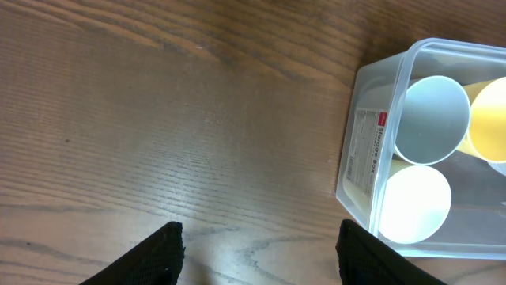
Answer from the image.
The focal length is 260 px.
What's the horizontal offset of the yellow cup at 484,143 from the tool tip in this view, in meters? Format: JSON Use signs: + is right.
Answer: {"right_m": 0.214}
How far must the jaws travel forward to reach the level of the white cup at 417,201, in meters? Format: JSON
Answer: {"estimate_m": 0.114}
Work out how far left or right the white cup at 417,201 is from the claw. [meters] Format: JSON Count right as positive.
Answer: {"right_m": 0.147}
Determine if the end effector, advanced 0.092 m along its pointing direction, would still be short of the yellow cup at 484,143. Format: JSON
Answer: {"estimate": true}
